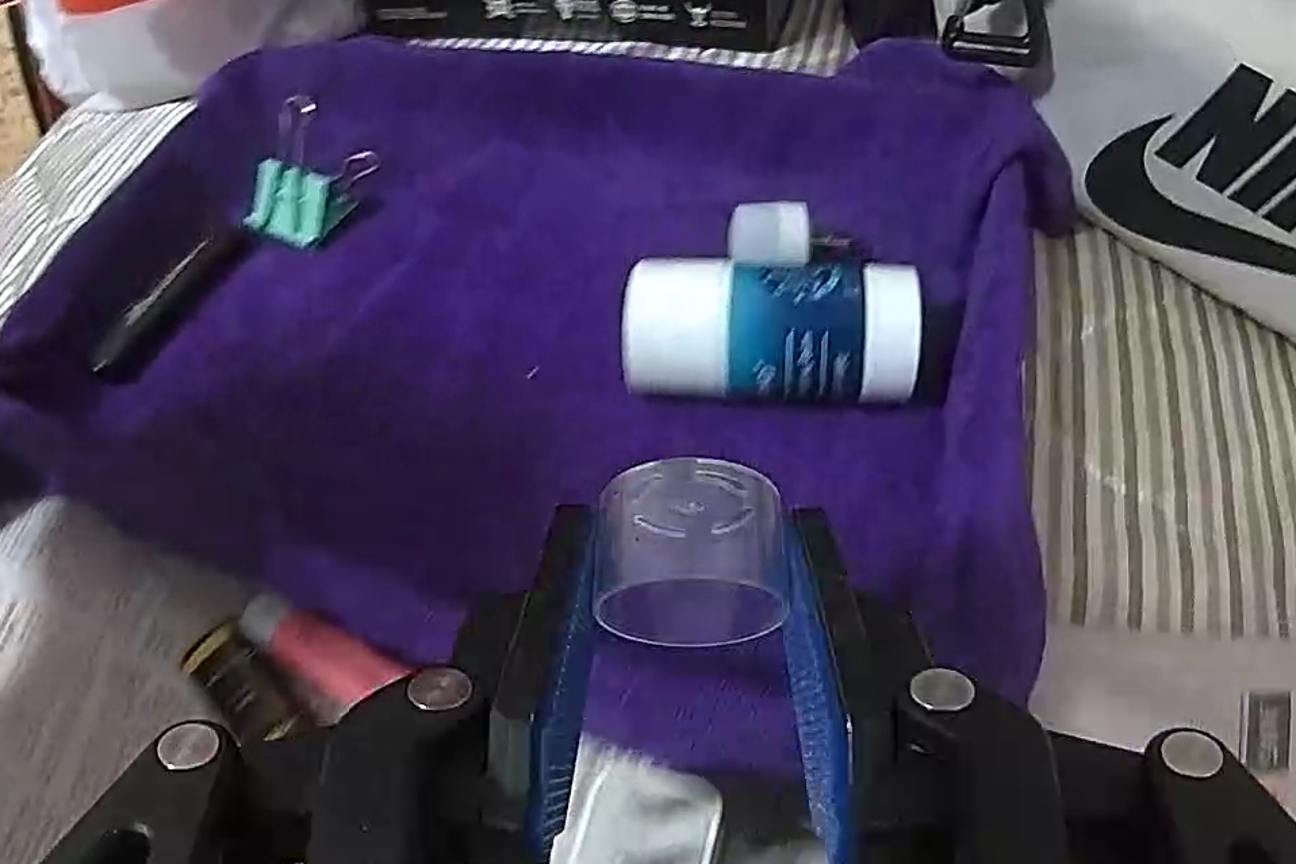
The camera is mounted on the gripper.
If the camera pans right, will the teal binder clip drift toward the middle of the frame? Return JSON.

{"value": "no"}

Would a gripper moving from the pink tube to the white cap at (677,299) need to go leftward in the frame? Return JSON.

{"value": "no"}

Which fits the blank to make this false, closer to or farther from: 'the pink tube is ___ the camera than the teal binder clip'? Return JSON.

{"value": "farther from"}

Were both items moved onto the same ray from the camera without changing their distances, which would be the occluder, the pink tube or the teal binder clip? Return JSON.

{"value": "the pink tube"}

Is the horizontal gap from the teal binder clip to the left edge bigger than half the image width? Return JSON.

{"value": "no"}

If objects in the photo were listed from top to bottom, which of the white cap at (677,299) or the pink tube would come earlier? Return JSON.

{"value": "the white cap"}

